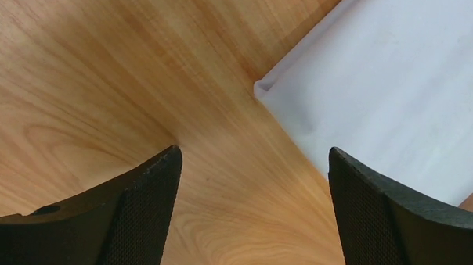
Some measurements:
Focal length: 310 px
Looking down the gripper's axis, the fingertips are behind the white cloth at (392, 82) by 50 mm.
The left/right gap between the gripper fingers and the white cloth measures 82 mm to the right.
